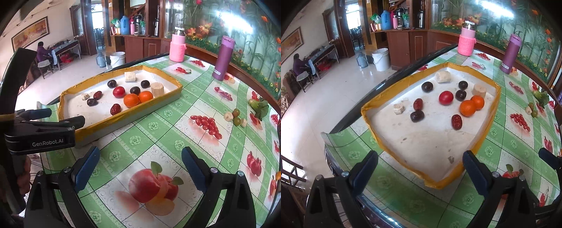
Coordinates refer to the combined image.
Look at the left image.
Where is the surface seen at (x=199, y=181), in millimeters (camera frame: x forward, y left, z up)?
(66, -49, -52)

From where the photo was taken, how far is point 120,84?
1.066 feet

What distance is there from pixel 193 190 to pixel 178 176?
0.135 feet

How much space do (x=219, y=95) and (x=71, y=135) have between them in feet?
1.388

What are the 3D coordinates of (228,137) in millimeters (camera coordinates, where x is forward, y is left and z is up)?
(196, -220, -50)

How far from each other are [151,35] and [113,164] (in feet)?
5.659

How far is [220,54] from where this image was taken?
307 mm

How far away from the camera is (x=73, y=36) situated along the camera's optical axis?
2974mm

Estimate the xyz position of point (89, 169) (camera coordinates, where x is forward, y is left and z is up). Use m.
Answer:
(0.080, 0.045, -0.046)

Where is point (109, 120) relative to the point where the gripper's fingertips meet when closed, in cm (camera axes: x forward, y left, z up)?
(4.7, 5.3, 3.1)

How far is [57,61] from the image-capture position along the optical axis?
221.9 cm

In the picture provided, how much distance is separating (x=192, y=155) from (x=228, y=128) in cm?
21.9

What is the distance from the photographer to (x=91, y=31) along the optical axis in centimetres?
243.2

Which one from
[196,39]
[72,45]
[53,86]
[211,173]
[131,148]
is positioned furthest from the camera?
[72,45]

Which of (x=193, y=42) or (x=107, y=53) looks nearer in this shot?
(x=193, y=42)

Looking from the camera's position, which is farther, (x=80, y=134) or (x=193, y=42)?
(x=193, y=42)

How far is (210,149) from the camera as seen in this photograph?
18.2cm

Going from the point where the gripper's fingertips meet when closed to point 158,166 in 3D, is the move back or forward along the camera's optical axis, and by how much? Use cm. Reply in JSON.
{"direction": "forward", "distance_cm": 3.8}

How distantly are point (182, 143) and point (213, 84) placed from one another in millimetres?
326

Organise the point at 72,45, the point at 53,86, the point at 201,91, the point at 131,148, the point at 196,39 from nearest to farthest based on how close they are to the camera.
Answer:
the point at 131,148 → the point at 201,91 → the point at 196,39 → the point at 53,86 → the point at 72,45

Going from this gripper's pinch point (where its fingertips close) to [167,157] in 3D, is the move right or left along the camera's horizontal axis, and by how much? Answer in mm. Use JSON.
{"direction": "right", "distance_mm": 49}

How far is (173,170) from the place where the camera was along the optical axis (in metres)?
0.162

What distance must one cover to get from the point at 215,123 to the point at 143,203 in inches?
9.52

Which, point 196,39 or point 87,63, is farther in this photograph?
point 87,63

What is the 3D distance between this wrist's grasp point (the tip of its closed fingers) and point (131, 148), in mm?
67

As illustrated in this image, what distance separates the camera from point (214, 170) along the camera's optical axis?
2.53 inches

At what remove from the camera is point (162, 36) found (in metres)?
1.144
